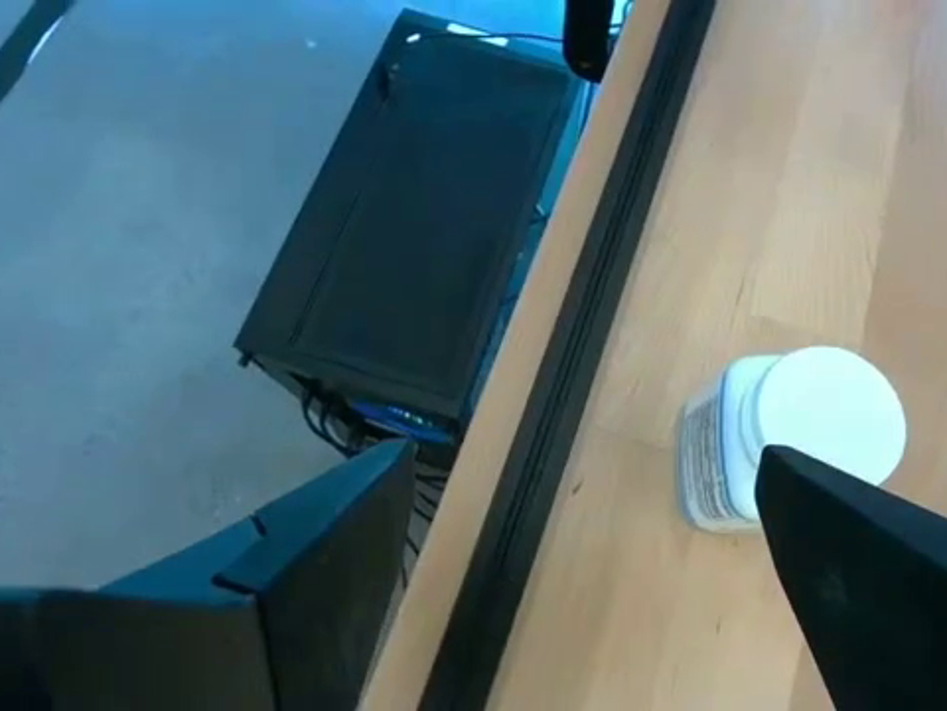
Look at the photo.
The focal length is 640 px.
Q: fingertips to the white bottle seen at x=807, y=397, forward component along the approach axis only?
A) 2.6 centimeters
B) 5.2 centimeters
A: B)
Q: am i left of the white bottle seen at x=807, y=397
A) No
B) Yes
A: B)
